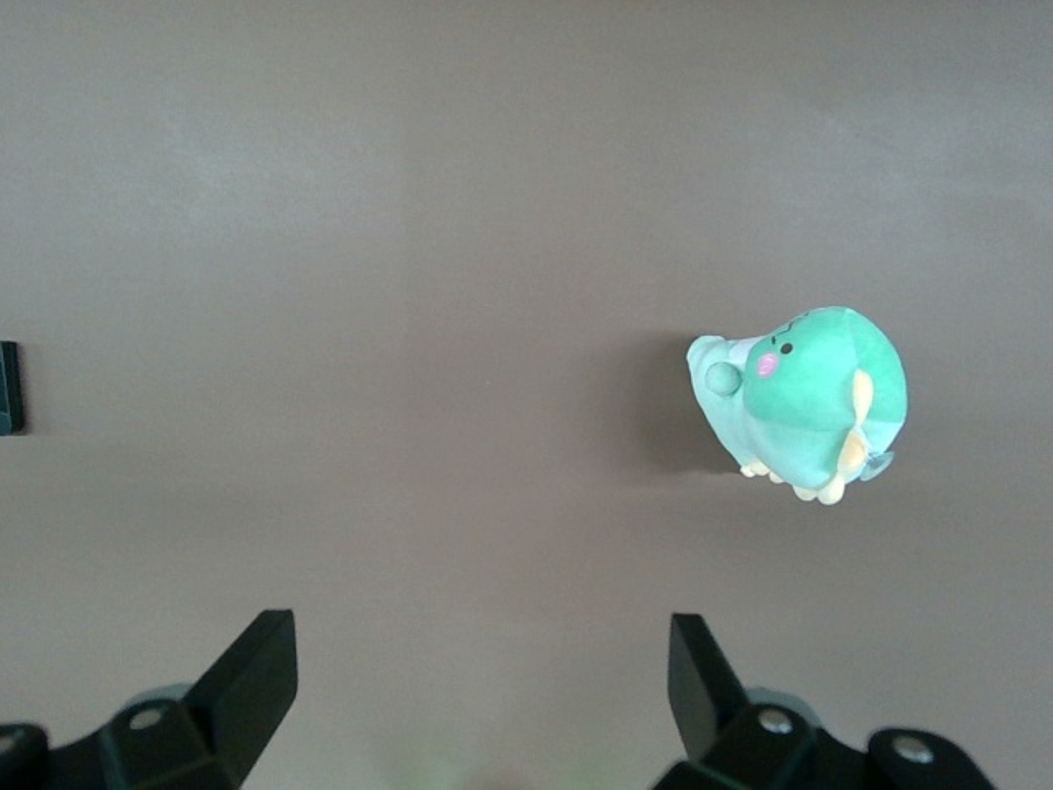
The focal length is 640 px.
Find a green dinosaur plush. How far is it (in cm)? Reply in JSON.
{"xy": [802, 402], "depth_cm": 40.8}
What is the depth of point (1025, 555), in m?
0.621
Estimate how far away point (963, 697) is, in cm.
65.1
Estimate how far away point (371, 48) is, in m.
0.519
